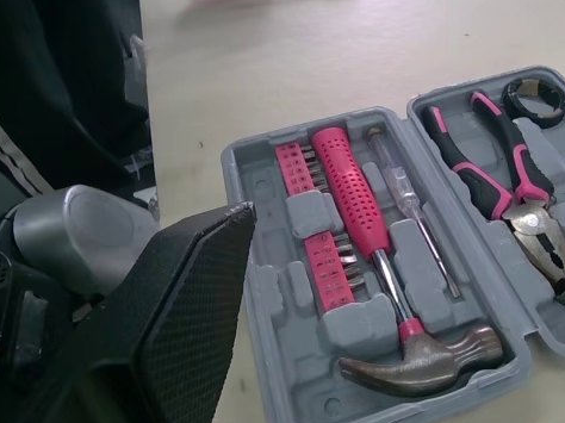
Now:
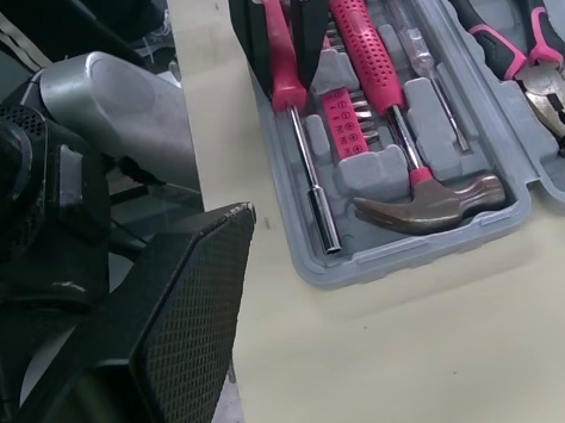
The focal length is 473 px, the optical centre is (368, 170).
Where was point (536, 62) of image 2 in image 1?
[523, 200]
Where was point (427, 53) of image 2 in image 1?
[412, 192]
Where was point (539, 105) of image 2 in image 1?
[529, 246]
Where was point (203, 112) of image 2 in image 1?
hidden
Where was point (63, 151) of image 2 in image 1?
[27, 299]
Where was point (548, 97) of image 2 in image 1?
[538, 237]
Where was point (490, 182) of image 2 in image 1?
[485, 335]
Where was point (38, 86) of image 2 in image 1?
[12, 223]
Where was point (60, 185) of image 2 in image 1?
[17, 338]
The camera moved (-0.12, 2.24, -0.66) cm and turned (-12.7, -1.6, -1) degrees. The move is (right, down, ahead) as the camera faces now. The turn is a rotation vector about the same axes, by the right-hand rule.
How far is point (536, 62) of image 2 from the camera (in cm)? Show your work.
Same point in image 1: (523, 200)
Lens distortion: small
Corrected for the turn = (523, 200) rotated by (12.7, 1.6, 1) degrees = (540, 97)
Disparity in y = 97 − 62 = 35 px
Pixels from centre = 97 − 170 = -73 px
Depth = (focal length × move down − pixels from centre × move ahead) ÷ disparity = (473 × 2.24 − (-73) × (-0.66)) ÷ 35 = (1059.52 − 48.18) ÷ 35 = 1011.34 ÷ 35 = 28.9 cm
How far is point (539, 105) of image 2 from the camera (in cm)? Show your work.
Same point in image 1: (529, 246)
Lens distortion: small
Corrected for the turn = (529, 246) rotated by (12.7, 1.6, 1) degrees = (542, 144)
Disparity in y = 144 − 105 = 39 px
Pixels from centre = 144 − 170 = -26 px
Depth = (focal length × move down − pixels from centre × move ahead) ÷ disparity = (473 × 2.24 − (-26) × (-0.66)) ÷ 39 = (1059.52 − 17.16) ÷ 39 = 1042.36 ÷ 39 = 26.7 cm
